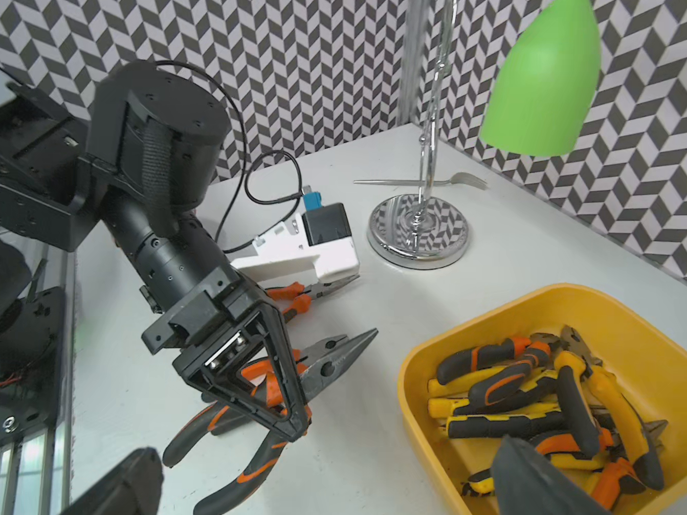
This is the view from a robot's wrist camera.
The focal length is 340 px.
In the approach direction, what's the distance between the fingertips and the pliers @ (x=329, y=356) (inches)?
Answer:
4.5 inches
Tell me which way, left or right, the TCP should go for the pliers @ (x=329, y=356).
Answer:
Right
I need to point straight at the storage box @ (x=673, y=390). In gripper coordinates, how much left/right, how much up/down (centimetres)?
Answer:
Right: 31.4 centimetres, down: 13.6 centimetres
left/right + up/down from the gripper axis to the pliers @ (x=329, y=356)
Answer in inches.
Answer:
Right: 0.7 inches, down: 2.7 inches
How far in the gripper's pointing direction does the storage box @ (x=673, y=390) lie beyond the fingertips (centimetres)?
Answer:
15.3 centimetres
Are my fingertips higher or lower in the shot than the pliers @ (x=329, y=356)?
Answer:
Lower
